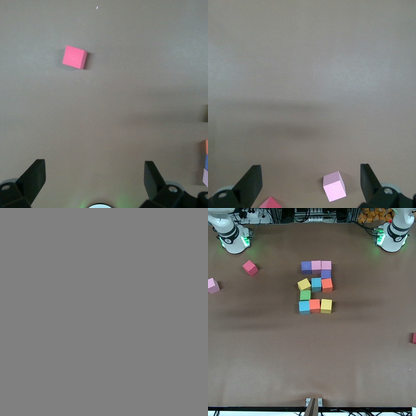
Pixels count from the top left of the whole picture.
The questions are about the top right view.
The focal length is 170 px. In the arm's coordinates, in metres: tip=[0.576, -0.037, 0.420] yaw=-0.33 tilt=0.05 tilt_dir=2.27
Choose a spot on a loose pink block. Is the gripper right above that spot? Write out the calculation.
Loose pink block: pixel (334, 187)
Spot straight below the gripper: (323, 110)
Error right in the image ≈ 0.036 m
Error up in the image ≈ -0.244 m
Image right, in the arm's axes = (cos(yaw), sin(yaw)) = (cos(-0.33), sin(-0.33)) = (0.946, -0.324)
Image up, in the arm's axes = (-sin(yaw), cos(yaw)) = (0.324, 0.946)
Move = error right × image right + error up × image up = 0.036 × (0.946, -0.324) + (-0.244) × (0.324, 0.946) = (-0.045, -0.242) m
Goal = tip + move = (0.576, -0.037) + (-0.045, -0.242) = (0.531, -0.279) m
Distance to move = √((-0.045)² + (-0.242)²) = 0.246 m
Lined up (within 0.02 m)? 0.246 ≥ 0.02, so no
